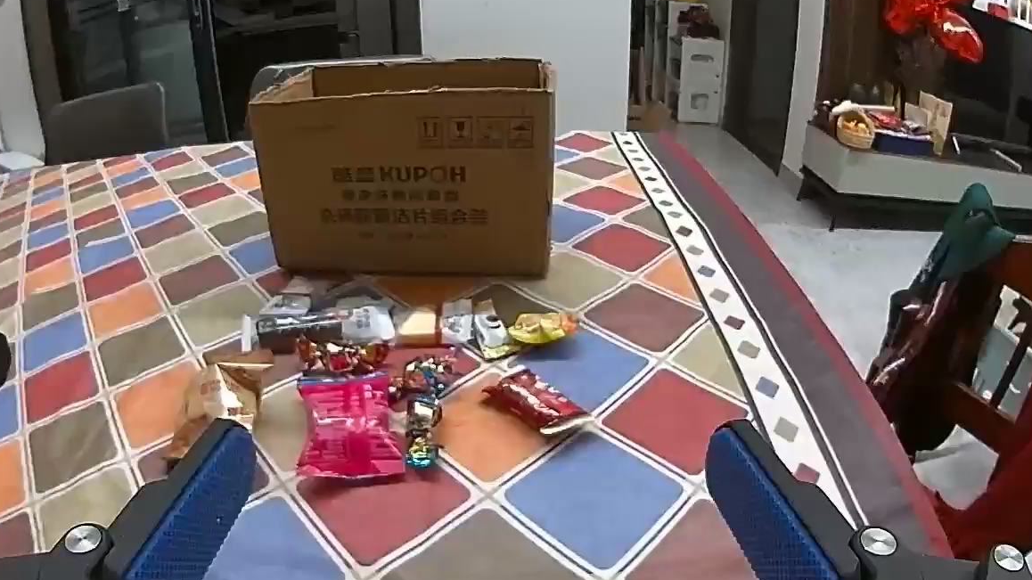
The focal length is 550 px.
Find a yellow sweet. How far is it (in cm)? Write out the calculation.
Pixel: (543, 329)
Opposite edges: (506, 330), (576, 327)
Size in pixels = sqrt((576 - 506)^2 + (330 - 327)^2) = 70 px
Actual size: about 4.5 cm
Depth = focal length * actual size / size in pixels = 550 * 4.5 / 70 = 35.4 cm
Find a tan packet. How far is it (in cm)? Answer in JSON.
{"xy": [225, 398], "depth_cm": 27.6}
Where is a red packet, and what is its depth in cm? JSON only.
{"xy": [534, 400], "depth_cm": 29.2}
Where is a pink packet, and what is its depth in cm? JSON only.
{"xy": [349, 425], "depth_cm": 27.4}
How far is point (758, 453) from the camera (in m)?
0.090
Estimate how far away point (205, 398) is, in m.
0.275
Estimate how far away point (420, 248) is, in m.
0.432
